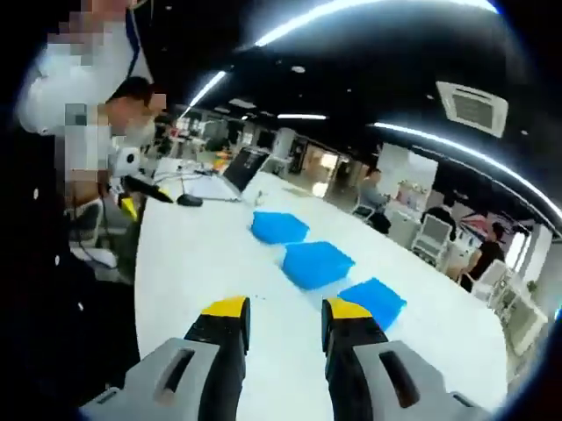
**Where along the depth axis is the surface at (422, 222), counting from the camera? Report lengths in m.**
2.028 m

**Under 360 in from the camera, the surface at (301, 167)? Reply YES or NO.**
YES

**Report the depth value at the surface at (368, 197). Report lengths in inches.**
105.7 in

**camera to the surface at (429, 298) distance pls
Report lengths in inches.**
17.9 in

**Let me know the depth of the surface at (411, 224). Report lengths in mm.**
2529 mm

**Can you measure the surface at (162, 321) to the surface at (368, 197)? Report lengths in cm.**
292.3 cm

